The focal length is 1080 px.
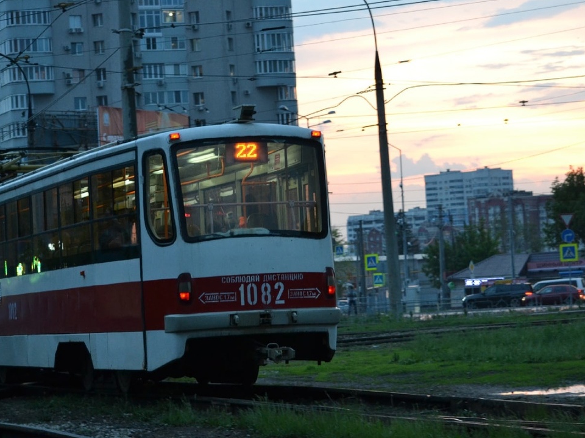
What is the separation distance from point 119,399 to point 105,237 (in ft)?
6.68

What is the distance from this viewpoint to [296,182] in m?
13.0

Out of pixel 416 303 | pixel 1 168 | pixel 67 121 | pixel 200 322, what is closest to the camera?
pixel 200 322

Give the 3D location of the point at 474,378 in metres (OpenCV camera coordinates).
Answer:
(2.50, 2.20, 14.88)

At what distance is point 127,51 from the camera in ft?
69.9

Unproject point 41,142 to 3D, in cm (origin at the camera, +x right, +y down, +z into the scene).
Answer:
(-1385, -425, 5984)

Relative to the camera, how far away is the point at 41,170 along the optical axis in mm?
15875

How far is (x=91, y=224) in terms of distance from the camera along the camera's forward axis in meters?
13.9

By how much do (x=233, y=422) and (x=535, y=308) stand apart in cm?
3565

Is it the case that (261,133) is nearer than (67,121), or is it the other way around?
(261,133)

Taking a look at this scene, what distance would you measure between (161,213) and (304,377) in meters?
5.49

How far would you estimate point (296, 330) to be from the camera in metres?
12.7

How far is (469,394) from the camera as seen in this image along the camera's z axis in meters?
12.9

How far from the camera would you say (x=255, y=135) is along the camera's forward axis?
1288 centimetres

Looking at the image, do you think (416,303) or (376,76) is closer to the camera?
(376,76)

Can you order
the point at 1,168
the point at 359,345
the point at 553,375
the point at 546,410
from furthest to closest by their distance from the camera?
the point at 359,345 → the point at 1,168 → the point at 553,375 → the point at 546,410

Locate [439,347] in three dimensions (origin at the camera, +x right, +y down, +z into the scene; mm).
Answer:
(2727, 2377, 20077)

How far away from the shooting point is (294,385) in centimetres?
1473

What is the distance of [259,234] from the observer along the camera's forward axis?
12542 mm

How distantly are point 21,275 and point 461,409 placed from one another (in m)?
8.34

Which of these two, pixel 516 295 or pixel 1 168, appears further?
pixel 516 295

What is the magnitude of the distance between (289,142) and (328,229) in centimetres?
116

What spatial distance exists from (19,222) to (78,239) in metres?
2.52
